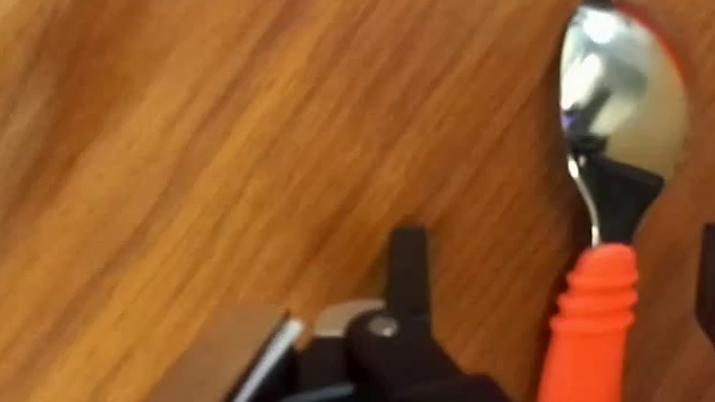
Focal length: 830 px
Which is at less depth: the spot at x=347, y=28 or the spot at x=201, y=371? Tell me briefly. -> The spot at x=201, y=371, I think.
What is the range offset of the spot at x=270, y=287 behind the spot at x=386, y=365 in millimeters? Tell me briefly. -> The gap is 53 mm.
How far are the spot at x=409, y=8 and the spot at x=270, y=287 from each other in millimeters? Tell me briefly. -> My estimate is 60 mm.
How far would I have to move to get from the spot at x=497, y=359 to the spot at x=386, y=365 in a straight line in millimeters? Tell me briefly. -> Approximately 67 mm.
Say the depth of the spot at x=516, y=49. Give it in millimeters. Tell me briefly. -> I'd estimate 157 mm.
